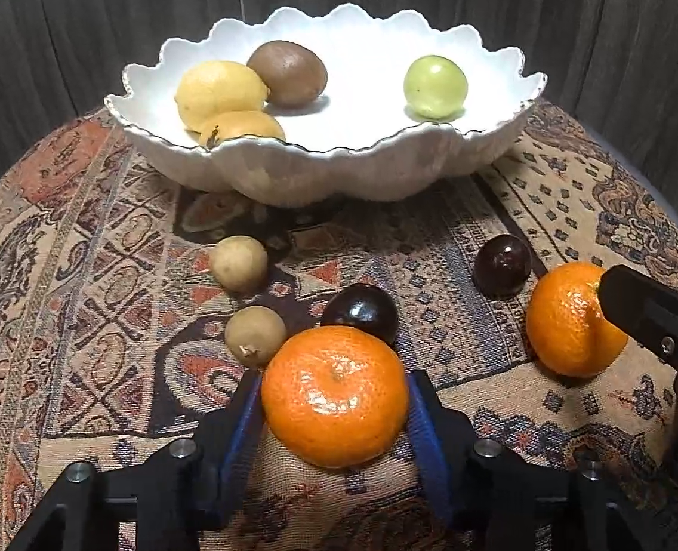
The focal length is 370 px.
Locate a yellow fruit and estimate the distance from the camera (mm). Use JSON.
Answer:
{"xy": [243, 126], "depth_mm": 169}

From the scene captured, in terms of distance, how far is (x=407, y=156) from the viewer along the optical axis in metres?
0.133

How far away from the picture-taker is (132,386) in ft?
0.429

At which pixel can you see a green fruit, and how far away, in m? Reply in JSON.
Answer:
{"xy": [434, 86], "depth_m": 0.223}

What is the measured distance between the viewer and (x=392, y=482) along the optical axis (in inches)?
4.30

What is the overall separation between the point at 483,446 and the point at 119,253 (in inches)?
7.74

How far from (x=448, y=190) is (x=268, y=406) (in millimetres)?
164

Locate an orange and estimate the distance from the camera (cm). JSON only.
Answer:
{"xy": [336, 395], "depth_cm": 9.9}

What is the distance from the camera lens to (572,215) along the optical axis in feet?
0.642

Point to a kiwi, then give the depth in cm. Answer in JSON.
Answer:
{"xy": [289, 73], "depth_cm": 23.3}

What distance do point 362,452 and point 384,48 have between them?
1.095 feet

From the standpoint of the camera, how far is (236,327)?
0.131m

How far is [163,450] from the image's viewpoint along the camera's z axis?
0.237 ft

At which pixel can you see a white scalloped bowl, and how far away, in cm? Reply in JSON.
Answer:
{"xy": [369, 166], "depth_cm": 13.8}

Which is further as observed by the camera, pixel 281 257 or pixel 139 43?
pixel 139 43

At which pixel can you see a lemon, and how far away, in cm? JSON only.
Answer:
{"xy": [220, 91], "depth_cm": 20.7}

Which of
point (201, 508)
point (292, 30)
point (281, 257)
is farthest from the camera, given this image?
point (292, 30)

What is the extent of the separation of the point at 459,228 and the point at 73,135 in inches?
14.66

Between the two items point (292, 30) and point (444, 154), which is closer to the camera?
point (444, 154)

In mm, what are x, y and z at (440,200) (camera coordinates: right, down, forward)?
(58, -43, 204)

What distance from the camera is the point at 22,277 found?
16.7cm

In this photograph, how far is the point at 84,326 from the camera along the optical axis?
0.485 ft

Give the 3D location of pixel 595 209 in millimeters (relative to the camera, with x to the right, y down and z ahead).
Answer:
(171, -45, 199)
